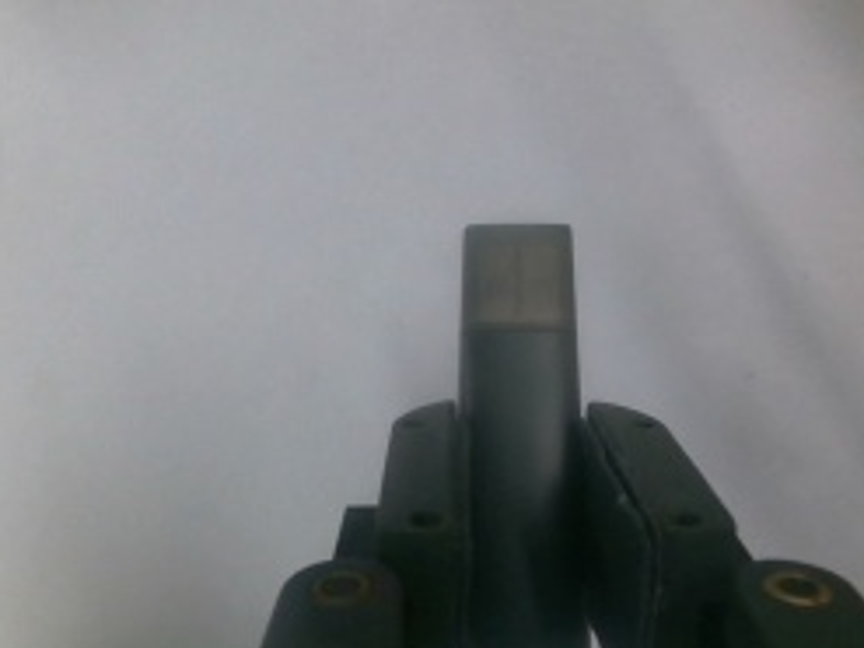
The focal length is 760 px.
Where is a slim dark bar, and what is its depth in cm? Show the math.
Pixel: (519, 338)
Endpoints: (471, 444), (576, 441)
Size in pixels = √((576 − 471)² + (444 − 441)²) = 105 px
Actual size ≈ 1.3 cm
Distance = focal length × actual size ÷ size in pixels = 760 × 1.3 ÷ 105 = 9.4 cm
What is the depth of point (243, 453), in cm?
16.7
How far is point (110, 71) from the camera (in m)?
0.208
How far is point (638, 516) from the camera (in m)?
0.076
